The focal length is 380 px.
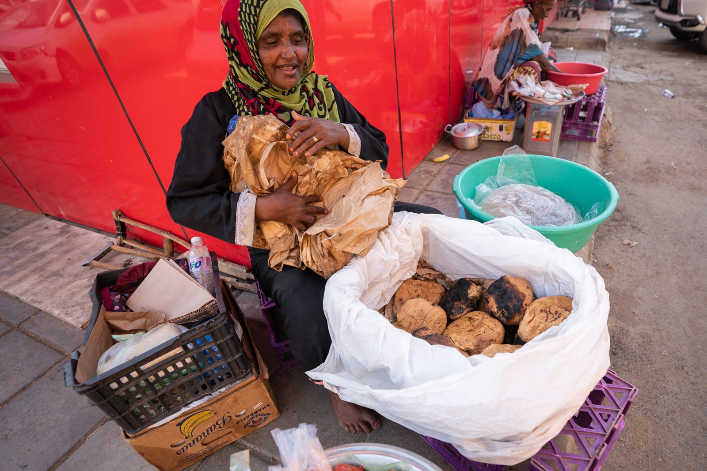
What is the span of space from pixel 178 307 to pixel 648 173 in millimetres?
4210

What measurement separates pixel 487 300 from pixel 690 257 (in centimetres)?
211

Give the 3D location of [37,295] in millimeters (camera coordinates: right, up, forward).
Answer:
(-2386, -458, 2871)

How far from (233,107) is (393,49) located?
176 centimetres

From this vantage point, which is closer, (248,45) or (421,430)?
(421,430)

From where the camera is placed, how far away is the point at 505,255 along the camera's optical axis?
1616 mm

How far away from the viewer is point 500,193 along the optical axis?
7.61 ft

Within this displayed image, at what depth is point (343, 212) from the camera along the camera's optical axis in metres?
1.61

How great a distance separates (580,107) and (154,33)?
154 inches

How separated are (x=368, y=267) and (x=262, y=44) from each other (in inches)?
40.2

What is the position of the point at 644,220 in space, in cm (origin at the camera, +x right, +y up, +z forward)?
(235, 12, 307)

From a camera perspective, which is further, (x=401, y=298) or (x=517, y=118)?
(x=517, y=118)

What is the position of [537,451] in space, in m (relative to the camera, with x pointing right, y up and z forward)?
(0.57, -0.66, 1.17)

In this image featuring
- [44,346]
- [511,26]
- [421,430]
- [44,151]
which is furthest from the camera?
[511,26]

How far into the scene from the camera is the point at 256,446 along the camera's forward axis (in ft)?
5.69

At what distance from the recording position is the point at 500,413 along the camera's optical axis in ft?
3.43

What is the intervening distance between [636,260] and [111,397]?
10.5 feet

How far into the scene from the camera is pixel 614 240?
2912mm

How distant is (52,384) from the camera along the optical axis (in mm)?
2189

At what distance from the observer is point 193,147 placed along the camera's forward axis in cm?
161

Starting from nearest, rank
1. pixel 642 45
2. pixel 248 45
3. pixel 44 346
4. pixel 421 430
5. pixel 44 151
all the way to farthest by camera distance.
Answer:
pixel 421 430 < pixel 248 45 < pixel 44 346 < pixel 44 151 < pixel 642 45

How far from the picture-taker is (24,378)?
7.38 ft

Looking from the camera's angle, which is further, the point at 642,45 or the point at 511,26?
the point at 642,45
